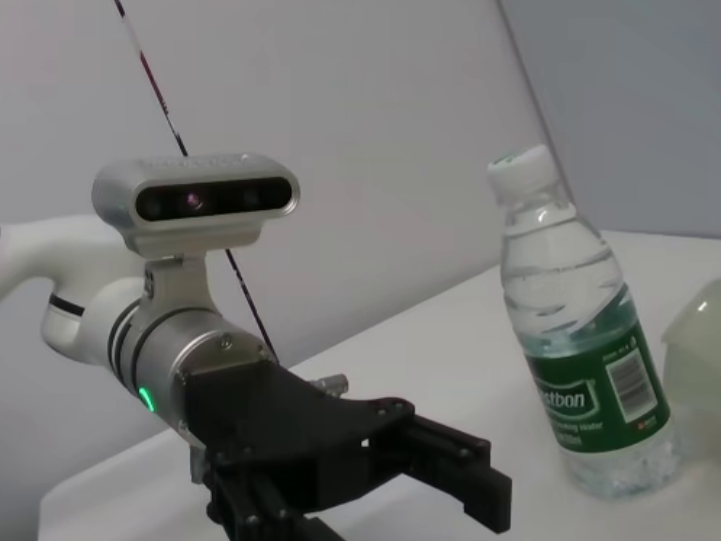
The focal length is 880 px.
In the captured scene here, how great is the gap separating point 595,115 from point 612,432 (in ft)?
1.533

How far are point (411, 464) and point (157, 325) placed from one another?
0.151 m

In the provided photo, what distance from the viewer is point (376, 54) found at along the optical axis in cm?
87.3

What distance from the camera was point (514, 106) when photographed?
0.916m

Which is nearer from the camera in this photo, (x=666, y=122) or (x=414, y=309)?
(x=666, y=122)

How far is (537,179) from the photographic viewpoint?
421 mm

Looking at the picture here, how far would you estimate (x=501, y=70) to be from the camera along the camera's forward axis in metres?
0.906

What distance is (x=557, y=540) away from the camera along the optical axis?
43.7 centimetres

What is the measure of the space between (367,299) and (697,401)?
511 mm

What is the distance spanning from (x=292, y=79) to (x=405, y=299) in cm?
25.6

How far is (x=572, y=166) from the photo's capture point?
908 millimetres

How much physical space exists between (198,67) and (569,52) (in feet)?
1.152

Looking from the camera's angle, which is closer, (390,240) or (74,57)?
(74,57)

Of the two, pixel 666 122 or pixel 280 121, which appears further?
pixel 280 121

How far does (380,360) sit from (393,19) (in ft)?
1.120

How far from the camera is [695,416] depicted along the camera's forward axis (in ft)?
1.583

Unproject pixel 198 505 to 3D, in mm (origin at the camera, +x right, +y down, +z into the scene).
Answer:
(-117, 170, 640)

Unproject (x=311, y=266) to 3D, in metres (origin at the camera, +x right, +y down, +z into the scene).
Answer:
(-0.050, -0.004, 0.895)

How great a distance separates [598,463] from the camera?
0.445 meters

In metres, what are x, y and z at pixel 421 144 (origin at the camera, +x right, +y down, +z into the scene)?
(0.063, -0.130, 0.899)

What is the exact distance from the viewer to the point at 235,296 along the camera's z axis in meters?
0.885

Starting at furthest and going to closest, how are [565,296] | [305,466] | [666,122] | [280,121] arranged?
[280,121]
[666,122]
[565,296]
[305,466]

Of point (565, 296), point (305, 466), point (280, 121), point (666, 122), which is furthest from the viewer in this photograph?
point (280, 121)
